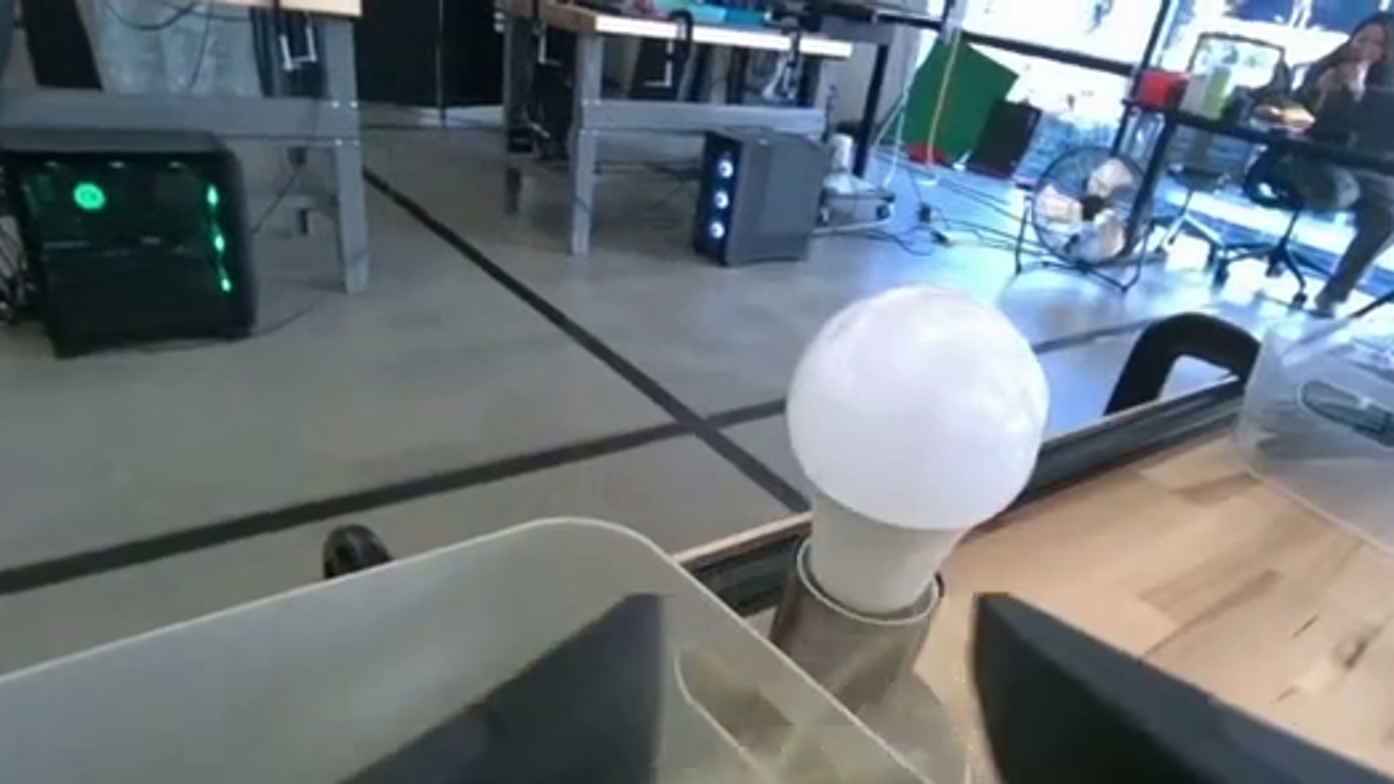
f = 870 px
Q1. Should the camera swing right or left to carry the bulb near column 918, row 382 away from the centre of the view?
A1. left

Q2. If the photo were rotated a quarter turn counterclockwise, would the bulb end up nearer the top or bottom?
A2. top

